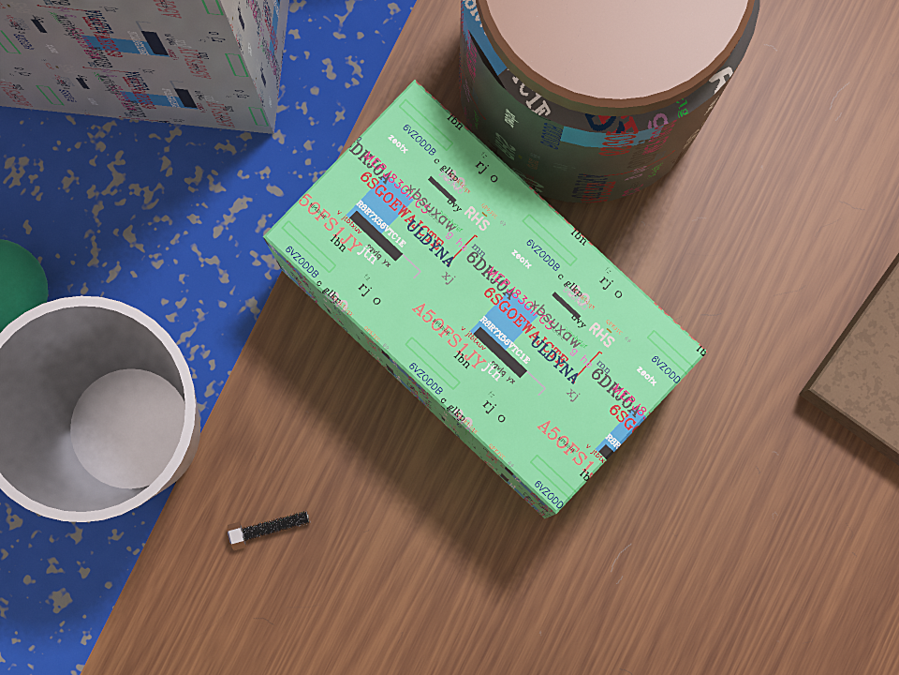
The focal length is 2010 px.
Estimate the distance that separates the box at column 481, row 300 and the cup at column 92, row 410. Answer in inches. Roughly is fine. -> about 6 inches
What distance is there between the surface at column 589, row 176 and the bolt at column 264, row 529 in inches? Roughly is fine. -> about 6 inches
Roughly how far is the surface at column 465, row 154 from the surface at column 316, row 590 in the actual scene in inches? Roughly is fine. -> about 6 inches
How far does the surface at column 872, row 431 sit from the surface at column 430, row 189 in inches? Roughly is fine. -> about 7 inches
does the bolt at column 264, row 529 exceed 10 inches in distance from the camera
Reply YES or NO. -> YES
